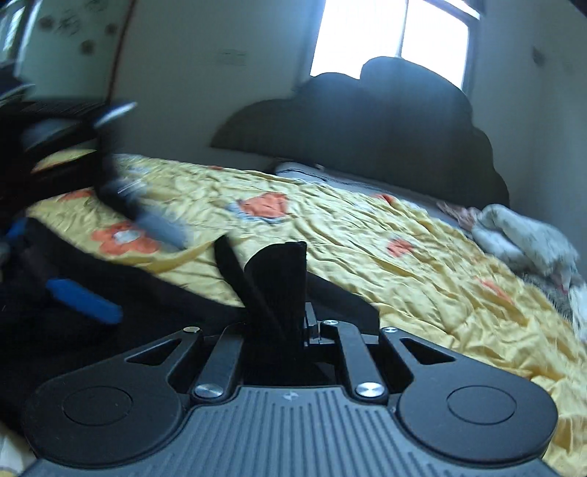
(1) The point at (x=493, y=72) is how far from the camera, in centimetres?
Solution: roughly 123.3 centimetres
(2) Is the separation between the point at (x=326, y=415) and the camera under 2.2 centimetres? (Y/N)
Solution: N
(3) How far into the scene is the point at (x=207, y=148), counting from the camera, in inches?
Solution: roughly 56.3 inches
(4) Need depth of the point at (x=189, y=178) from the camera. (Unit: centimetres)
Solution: roughly 59.0 centimetres
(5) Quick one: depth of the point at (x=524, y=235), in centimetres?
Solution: roughly 61.0 centimetres
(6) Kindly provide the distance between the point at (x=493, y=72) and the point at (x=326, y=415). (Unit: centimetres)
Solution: roughly 222.8 centimetres
